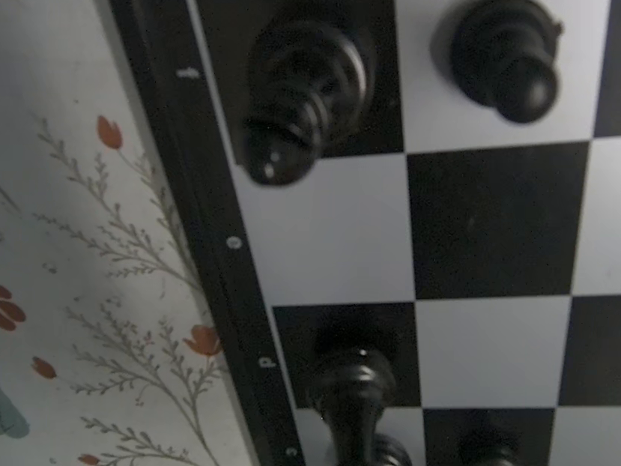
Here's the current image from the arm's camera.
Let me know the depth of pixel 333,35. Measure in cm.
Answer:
7.5 centimetres.
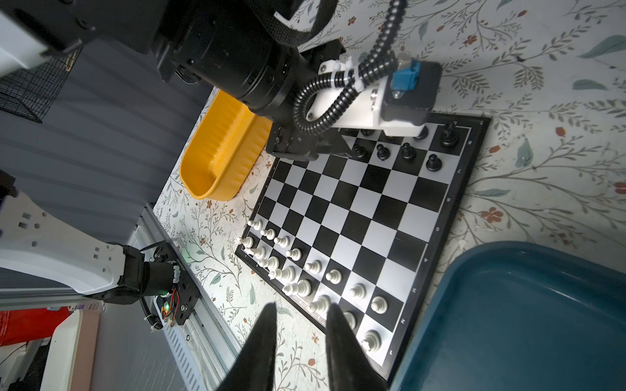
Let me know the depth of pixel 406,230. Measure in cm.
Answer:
24.8 centimetres.
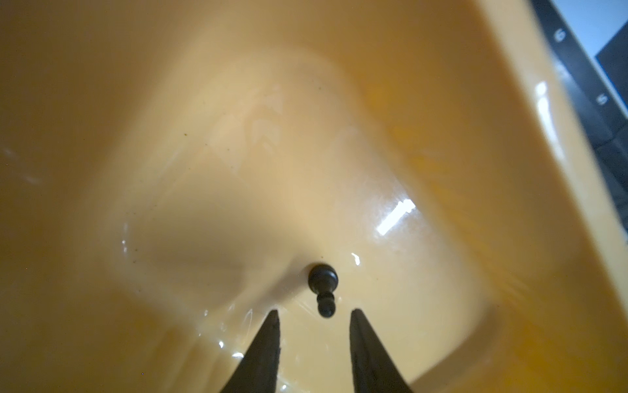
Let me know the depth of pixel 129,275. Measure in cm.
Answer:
10.8 centimetres.
